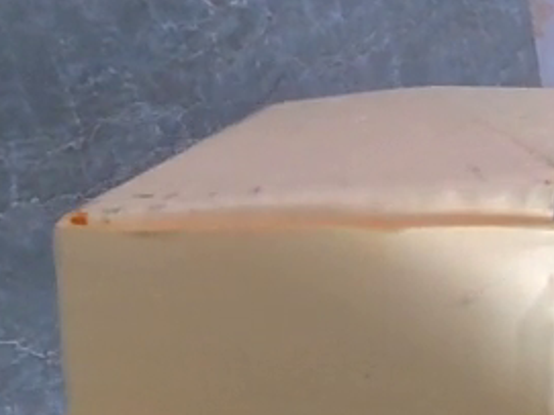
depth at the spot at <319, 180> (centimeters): 6.3
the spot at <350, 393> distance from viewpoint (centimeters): 6.0
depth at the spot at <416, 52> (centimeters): 47.9
